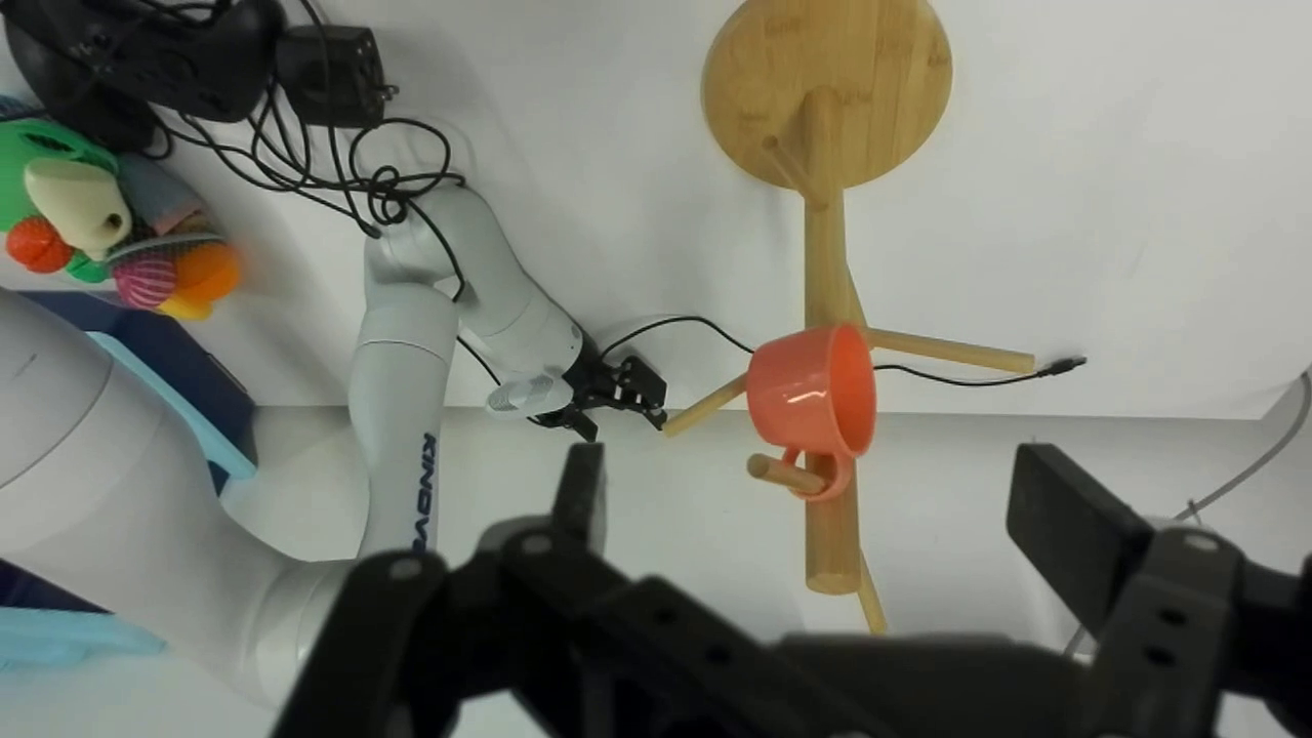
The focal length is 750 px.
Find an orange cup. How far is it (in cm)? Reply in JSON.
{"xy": [808, 370], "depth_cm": 29.5}
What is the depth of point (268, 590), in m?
0.442
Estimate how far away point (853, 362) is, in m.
0.313
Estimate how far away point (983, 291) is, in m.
0.637
